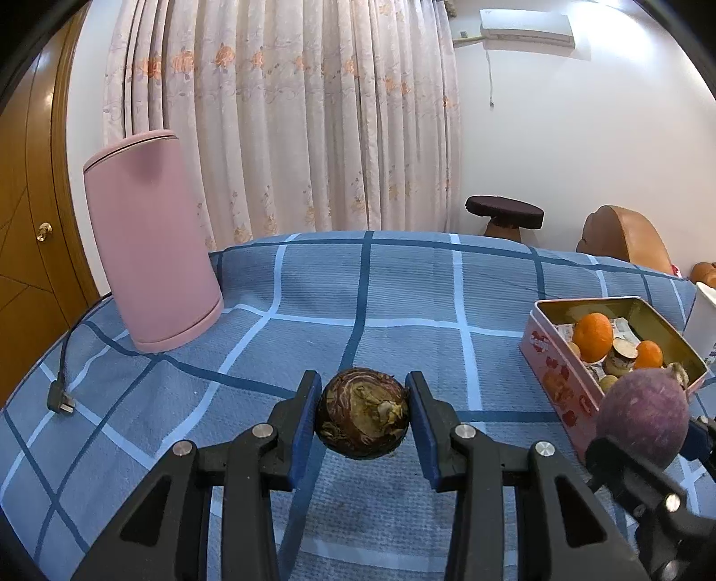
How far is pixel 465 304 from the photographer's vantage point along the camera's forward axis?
28.2 cm

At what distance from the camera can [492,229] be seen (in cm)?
184.8

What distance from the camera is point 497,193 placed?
2.12 m

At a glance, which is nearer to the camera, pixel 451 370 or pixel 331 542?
pixel 331 542

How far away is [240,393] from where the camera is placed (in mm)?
199

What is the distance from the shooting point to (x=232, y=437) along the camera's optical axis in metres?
0.16

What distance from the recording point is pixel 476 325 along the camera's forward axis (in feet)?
0.86

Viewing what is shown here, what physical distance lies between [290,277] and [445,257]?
18.0 centimetres

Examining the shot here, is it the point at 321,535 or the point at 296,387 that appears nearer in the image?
the point at 321,535

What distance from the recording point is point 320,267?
12.28 inches

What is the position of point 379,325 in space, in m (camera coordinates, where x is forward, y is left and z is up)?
(0.270, -0.019, -0.017)

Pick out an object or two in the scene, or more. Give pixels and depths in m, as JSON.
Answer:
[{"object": "dark stool", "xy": [504, 212], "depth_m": 1.659}, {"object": "tall pink cylinder", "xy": [150, 250], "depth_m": 0.207}]

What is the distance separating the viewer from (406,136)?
1512 millimetres

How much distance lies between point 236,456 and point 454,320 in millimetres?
243

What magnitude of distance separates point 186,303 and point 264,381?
13.2 centimetres

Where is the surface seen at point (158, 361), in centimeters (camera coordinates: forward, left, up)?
(23.0, 21.4, -5.7)

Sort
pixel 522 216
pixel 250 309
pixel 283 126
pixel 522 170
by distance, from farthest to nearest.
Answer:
pixel 522 170, pixel 522 216, pixel 283 126, pixel 250 309

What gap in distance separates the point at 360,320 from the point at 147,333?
9.39 inches
